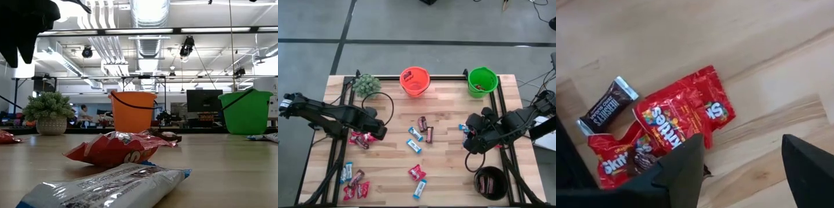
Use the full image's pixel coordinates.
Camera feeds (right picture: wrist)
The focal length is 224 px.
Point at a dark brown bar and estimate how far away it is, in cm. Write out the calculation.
Location: (608, 104)
Edge pixels: (583, 131), (629, 85)
Span in pixels = √((629 - 583)² + (131 - 85)²) = 65 px
Actual span ≈ 7.2 cm
Depth = focal length · actual span / span in pixels = 224 · 7.2 / 65 = 24.8 cm
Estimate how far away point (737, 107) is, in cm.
25.6
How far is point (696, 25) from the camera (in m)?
0.242
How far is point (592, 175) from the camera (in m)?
0.258
